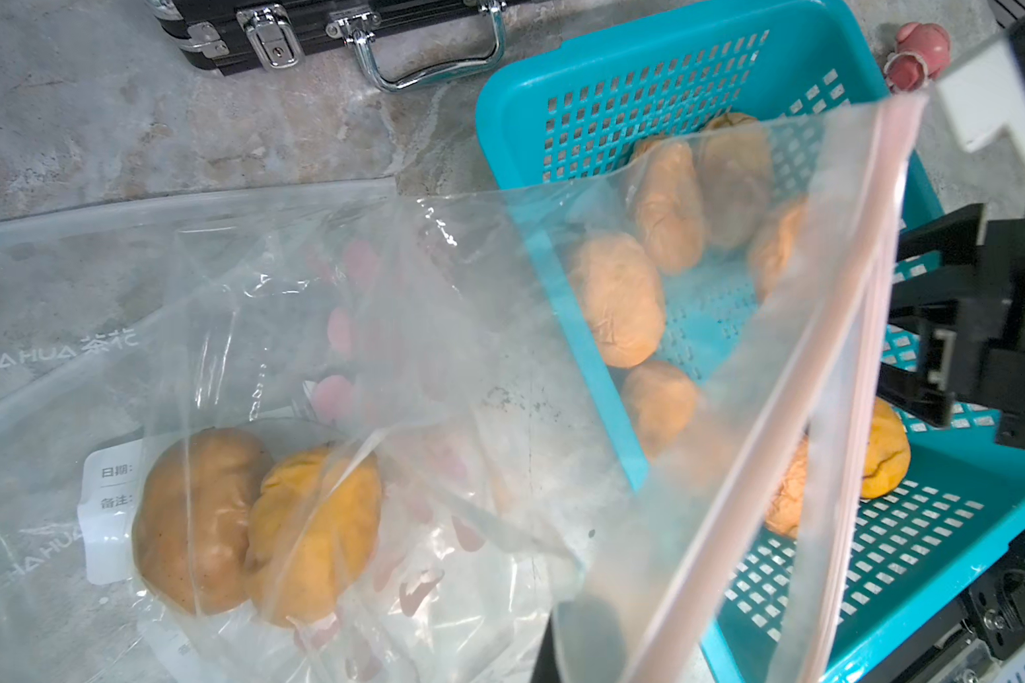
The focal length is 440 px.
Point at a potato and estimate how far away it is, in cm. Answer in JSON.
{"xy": [226, 464], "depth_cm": 24.9}
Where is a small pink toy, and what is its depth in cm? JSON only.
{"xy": [922, 57], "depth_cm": 41.4}
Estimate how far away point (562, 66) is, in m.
0.242
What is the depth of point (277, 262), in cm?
29.6
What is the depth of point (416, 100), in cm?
32.9
